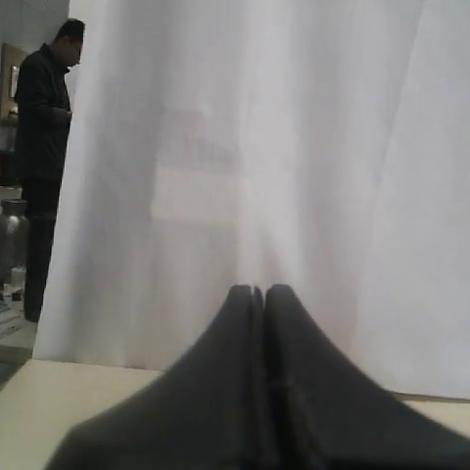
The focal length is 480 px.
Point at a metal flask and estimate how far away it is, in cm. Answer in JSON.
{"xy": [8, 236], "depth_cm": 88.2}
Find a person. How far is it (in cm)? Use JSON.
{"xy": [47, 147], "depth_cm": 210.7}
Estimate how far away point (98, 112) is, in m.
0.610
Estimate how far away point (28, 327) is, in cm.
73.3
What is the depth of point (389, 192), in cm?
64.6
